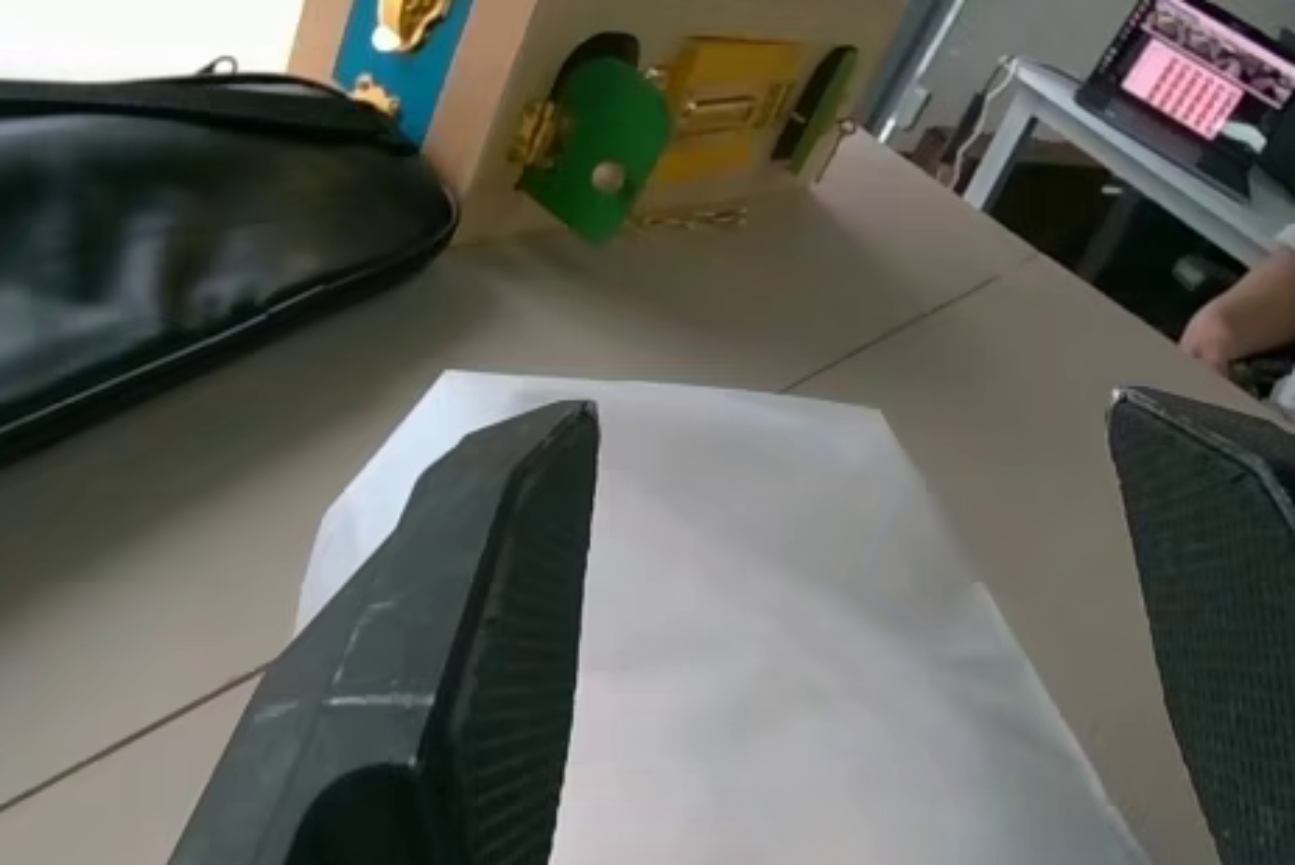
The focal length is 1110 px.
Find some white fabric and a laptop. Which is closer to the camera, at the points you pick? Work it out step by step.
White fabric: at (837, 818), depth: about 28.3 cm
Laptop: at (1190, 79), depth: about 163.5 cm
Comparison: 28.3 < 163.5
Answer: white fabric
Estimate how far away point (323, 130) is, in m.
0.40
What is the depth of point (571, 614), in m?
0.09
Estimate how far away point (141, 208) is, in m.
0.33
